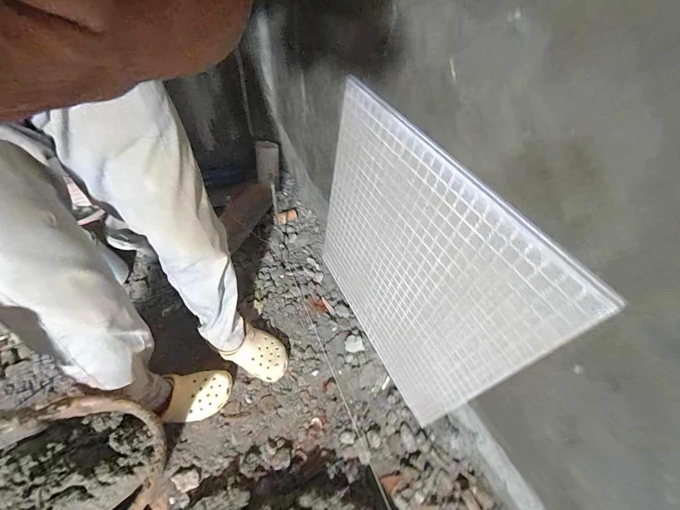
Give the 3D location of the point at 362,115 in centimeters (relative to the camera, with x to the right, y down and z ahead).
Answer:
(4.5, -28.4, 59.7)

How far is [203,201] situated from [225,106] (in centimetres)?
74.6

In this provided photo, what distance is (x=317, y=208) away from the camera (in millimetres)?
1092

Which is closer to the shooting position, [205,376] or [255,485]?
[255,485]

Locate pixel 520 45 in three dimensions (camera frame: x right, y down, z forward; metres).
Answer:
(0.192, -0.223, 0.314)

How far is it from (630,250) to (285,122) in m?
1.06

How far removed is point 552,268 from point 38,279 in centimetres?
62.6

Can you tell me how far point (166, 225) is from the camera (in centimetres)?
47.2

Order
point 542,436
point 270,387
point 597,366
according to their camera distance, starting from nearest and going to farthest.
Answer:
point 597,366
point 542,436
point 270,387

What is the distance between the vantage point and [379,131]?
0.57 metres

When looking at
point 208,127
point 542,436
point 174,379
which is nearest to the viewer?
point 542,436

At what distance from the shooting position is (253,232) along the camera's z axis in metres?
1.07

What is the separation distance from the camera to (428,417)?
0.69m

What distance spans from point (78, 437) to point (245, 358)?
1.103ft

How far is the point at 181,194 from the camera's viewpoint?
0.46 metres

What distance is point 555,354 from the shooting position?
0.39m

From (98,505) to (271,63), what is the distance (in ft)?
3.91

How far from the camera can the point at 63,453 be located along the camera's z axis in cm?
47.1

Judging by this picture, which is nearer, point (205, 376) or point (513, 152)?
point (513, 152)

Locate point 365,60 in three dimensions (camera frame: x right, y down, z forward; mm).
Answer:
(47, -364, 551)

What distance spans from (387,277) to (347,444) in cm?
40.0

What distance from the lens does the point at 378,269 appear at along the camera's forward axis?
0.71 m
